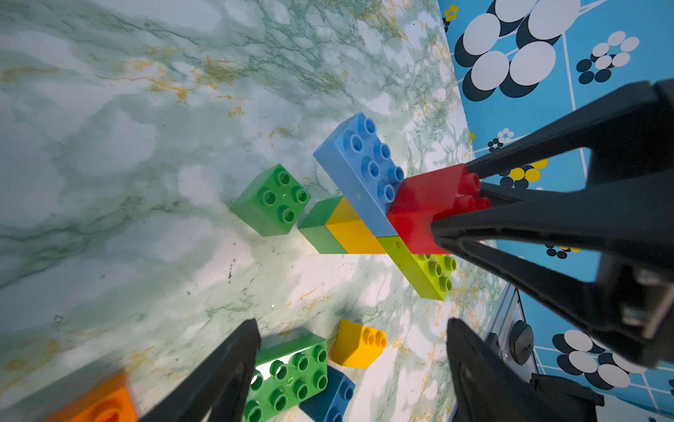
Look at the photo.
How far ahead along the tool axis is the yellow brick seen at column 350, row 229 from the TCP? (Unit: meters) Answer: 0.07 m ahead.
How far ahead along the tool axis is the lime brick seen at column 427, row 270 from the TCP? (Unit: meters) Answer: 0.05 m ahead.
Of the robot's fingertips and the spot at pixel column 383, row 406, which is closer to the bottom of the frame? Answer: The spot at pixel column 383, row 406 is nearer the bottom of the frame than the robot's fingertips.
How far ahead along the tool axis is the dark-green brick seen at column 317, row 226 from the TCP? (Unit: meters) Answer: 0.09 m ahead.
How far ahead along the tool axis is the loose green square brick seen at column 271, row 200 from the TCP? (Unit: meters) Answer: 0.07 m ahead.
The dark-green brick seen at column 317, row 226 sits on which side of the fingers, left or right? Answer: Confirmed: left.
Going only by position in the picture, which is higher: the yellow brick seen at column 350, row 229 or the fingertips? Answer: The yellow brick seen at column 350, row 229 is higher in the picture.
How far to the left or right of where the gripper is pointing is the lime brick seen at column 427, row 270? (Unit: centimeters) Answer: About 5 cm to the right.
